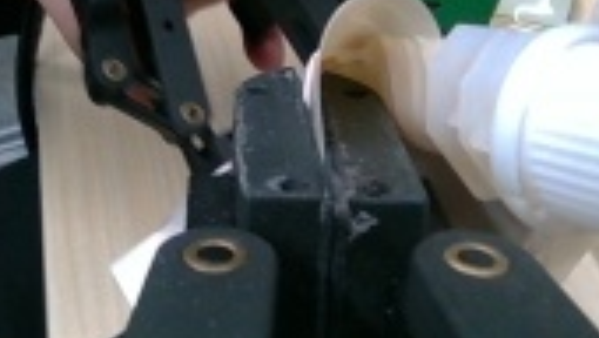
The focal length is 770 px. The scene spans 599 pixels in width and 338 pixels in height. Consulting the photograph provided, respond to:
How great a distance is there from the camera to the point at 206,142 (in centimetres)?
19.3

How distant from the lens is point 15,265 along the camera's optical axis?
34.1 centimetres

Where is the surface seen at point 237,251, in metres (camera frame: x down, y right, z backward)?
(0.008, -0.006, -0.073)

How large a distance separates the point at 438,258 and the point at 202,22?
32.9 centimetres

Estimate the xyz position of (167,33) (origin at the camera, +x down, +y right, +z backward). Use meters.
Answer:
(-0.035, -0.034, -0.194)

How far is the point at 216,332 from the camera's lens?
6.3cm

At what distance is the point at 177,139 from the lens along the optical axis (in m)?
0.194

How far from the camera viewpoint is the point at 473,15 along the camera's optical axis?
1.102 ft

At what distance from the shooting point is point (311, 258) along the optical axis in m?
0.082

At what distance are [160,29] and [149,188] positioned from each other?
0.134m

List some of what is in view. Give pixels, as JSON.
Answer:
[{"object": "spout", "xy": [463, 89]}]

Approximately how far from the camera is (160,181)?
1.044 ft

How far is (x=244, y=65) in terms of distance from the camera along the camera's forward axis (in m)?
0.359
